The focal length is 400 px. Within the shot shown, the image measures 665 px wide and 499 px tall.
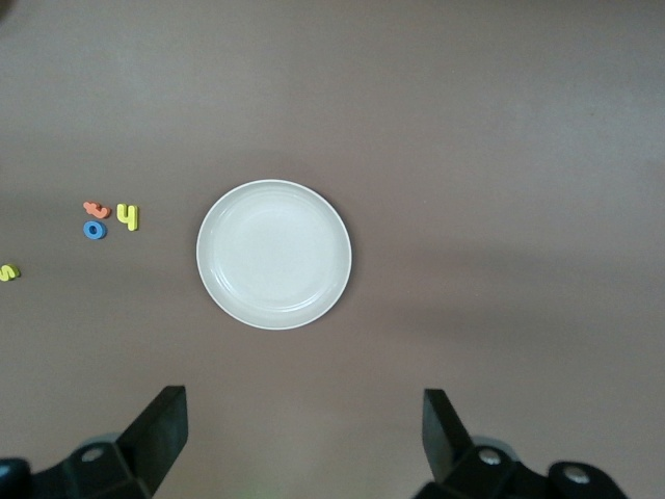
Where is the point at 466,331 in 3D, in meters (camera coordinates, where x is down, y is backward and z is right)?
(0.111, -0.559, 0.182)

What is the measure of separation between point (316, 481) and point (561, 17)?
71.5cm

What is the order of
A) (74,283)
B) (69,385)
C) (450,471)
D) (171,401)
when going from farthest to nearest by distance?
(69,385)
(74,283)
(171,401)
(450,471)

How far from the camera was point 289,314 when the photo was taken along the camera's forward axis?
54.8 centimetres

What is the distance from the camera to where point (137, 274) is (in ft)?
1.80

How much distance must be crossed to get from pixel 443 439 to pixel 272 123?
0.45 m

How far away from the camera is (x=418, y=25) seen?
0.47 m

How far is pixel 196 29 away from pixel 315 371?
470 mm

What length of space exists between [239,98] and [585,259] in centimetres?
49.5

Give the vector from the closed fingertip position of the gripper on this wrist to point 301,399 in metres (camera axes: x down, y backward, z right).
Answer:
(0.158, -0.426, -0.038)

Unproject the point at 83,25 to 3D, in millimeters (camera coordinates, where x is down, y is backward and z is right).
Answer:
(-271, -477, -301)

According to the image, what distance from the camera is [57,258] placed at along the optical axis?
546 mm

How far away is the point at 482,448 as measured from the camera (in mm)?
109

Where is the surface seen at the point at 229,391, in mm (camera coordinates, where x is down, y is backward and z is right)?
(206, -589, -156)

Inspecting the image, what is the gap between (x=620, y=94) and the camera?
484mm

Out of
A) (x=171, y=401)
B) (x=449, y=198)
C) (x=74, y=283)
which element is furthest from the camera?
(x=74, y=283)

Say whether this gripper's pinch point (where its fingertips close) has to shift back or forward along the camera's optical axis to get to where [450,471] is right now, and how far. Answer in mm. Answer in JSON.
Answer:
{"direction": "back", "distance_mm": 59}

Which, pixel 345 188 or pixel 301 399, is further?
pixel 301 399

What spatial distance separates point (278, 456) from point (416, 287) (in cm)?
33.8

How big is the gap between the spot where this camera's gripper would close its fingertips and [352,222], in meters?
0.38

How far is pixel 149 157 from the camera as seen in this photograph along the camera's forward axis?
512 millimetres

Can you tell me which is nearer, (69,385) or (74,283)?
(74,283)

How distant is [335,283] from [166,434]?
405 mm

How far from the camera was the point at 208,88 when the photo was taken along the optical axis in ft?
1.61

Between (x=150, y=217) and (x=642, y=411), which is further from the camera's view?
(x=642, y=411)

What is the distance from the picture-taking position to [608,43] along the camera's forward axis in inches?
18.54

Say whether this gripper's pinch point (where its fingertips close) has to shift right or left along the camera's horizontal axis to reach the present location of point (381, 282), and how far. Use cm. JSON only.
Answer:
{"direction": "right", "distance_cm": 7.4}
